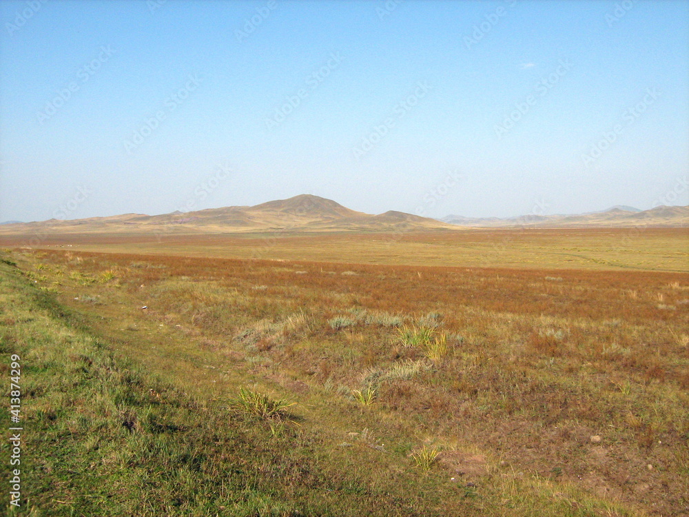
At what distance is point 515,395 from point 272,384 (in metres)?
5.71

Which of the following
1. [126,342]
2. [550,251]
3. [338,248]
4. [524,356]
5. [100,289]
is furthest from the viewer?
[338,248]

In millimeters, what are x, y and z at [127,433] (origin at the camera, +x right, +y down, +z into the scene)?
(-2875, 2319, 5250)

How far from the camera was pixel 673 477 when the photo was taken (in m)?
5.98

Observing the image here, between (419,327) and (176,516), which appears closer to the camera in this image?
(176,516)

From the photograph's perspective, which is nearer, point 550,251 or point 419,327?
point 419,327

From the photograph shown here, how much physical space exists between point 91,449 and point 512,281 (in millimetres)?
25587

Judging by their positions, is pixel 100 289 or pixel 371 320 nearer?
pixel 371 320

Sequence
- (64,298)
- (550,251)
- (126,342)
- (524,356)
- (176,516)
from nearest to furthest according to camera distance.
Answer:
(176,516), (524,356), (126,342), (64,298), (550,251)

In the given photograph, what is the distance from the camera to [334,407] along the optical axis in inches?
342

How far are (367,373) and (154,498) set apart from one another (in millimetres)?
6460

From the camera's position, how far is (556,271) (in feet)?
109

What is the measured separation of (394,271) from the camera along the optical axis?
32.5 meters

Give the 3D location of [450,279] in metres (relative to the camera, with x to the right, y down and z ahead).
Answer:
(7.21, 1.43, 27.06)

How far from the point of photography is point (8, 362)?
22.5 ft

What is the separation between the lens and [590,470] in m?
6.38

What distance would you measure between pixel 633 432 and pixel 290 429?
6.11 m

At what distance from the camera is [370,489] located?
18.0 feet

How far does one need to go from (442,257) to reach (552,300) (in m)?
35.2

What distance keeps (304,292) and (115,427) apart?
15.2 meters

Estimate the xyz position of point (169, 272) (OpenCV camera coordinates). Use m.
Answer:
(-12.82, 1.04, 29.14)

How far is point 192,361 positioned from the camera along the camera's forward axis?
37.4 ft

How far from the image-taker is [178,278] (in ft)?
86.1
